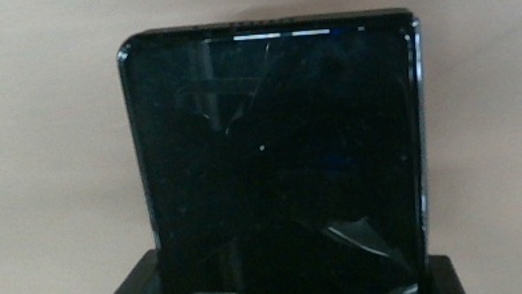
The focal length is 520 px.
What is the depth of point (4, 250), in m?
0.219
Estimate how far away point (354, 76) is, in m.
0.117
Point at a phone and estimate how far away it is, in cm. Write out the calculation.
Pixel: (278, 128)
Opposite edges: (153, 226), (424, 202)
Apparent size = sqrt((424 - 153)^2 + (226 - 202)^2) = 272 px
Actual size ≈ 6.8 cm
Distance from the camera = focal length * actual size / apparent size = 520 * 6.8 / 272 = 13.0 cm
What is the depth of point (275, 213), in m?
0.126
